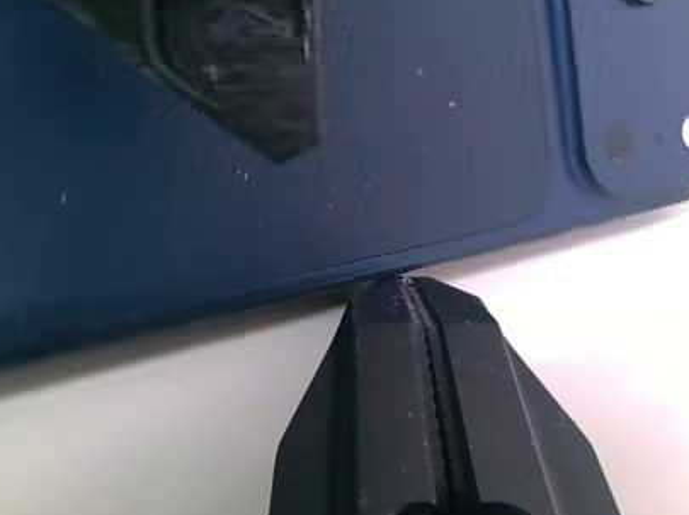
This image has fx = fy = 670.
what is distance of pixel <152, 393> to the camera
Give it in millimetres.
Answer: 90 millimetres or so.
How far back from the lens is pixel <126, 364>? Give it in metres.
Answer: 0.088 metres from the camera.
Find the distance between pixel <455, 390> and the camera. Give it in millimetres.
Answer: I'd say 67 millimetres.
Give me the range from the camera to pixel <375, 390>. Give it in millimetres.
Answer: Maybe 68 millimetres.
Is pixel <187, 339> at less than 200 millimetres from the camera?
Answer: Yep
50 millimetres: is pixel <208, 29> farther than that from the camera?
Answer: Yep
